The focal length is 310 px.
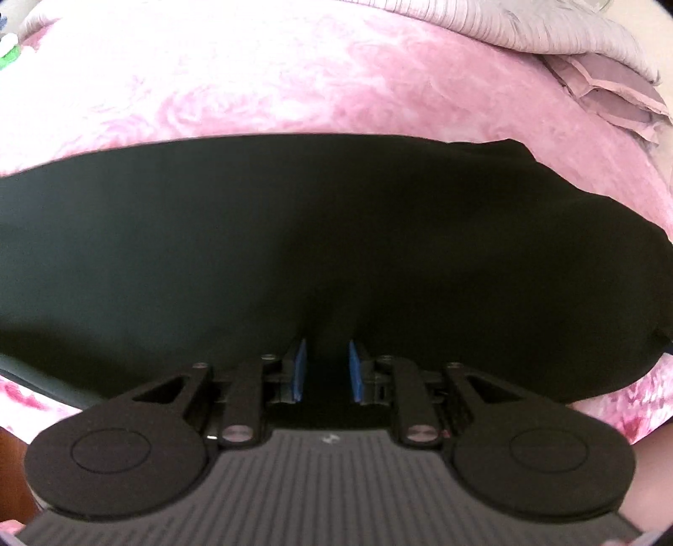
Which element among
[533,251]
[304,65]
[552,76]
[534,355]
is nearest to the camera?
[534,355]

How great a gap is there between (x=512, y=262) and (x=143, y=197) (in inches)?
10.49

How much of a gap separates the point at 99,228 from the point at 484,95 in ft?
1.74

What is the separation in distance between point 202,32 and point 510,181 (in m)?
0.49

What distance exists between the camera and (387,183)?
0.702ft

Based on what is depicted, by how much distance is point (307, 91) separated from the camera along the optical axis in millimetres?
308

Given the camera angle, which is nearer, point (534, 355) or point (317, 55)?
point (534, 355)

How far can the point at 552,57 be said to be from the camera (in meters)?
0.59

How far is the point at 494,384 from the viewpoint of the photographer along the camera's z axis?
7.8 cm

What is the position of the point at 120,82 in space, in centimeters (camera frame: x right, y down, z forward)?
(-26.7, -23.7, 27.9)

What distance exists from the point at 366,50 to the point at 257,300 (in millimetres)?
437

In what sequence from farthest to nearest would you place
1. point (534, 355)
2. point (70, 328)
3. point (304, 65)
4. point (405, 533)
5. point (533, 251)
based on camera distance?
point (304, 65), point (533, 251), point (534, 355), point (70, 328), point (405, 533)

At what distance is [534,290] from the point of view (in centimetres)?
20.0

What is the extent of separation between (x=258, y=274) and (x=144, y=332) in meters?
0.07

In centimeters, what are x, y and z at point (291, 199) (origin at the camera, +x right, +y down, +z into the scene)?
(-2.5, -4.5, 19.9)

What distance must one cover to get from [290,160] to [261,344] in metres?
0.13

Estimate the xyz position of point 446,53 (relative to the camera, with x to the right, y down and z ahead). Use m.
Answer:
(0.219, -0.408, 0.461)

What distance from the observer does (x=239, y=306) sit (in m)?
0.17

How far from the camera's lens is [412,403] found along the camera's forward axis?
73mm

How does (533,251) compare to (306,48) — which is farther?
(306,48)

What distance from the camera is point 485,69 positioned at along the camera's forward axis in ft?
1.54

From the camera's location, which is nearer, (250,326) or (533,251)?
(250,326)

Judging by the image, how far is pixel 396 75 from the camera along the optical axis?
37.2 cm
